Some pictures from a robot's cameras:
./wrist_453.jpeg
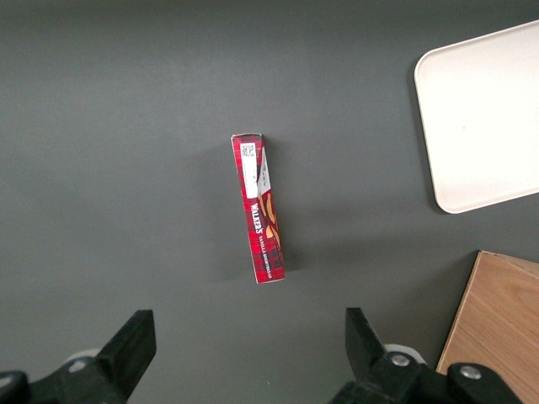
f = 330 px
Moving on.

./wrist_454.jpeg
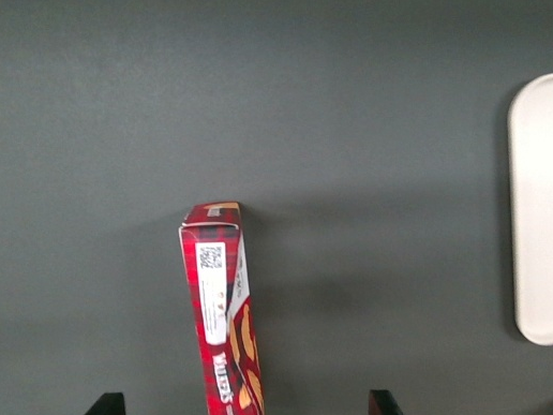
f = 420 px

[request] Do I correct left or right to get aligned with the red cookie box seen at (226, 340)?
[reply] In the photo, the red cookie box seen at (226, 340) is found to the left of the gripper.
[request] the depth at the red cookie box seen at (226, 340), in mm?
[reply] Judging by eye, the red cookie box seen at (226, 340) is 299 mm from the camera.
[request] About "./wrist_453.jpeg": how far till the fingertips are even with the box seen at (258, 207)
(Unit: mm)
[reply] The box seen at (258, 207) lies ahead of the gripper tips, along the gripper axis, by 278 mm.
